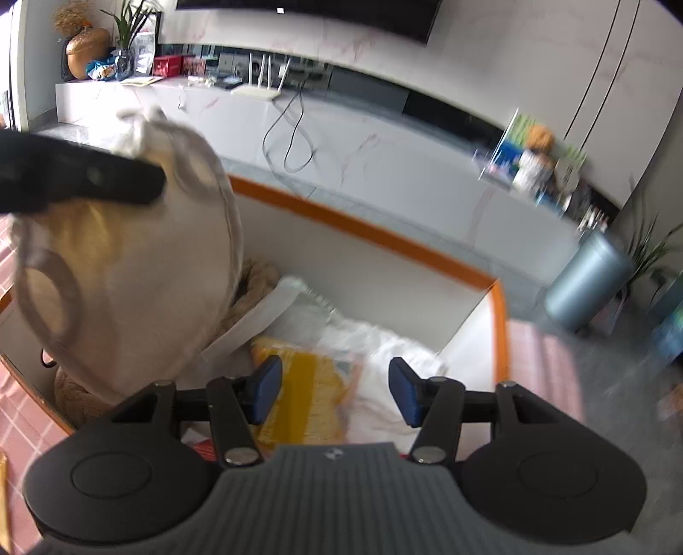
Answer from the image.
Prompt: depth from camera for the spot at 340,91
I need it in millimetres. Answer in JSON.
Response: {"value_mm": 1221}

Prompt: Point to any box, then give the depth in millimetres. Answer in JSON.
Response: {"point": [367, 232], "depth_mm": 220}

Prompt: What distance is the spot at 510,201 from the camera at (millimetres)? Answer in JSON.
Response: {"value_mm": 1064}

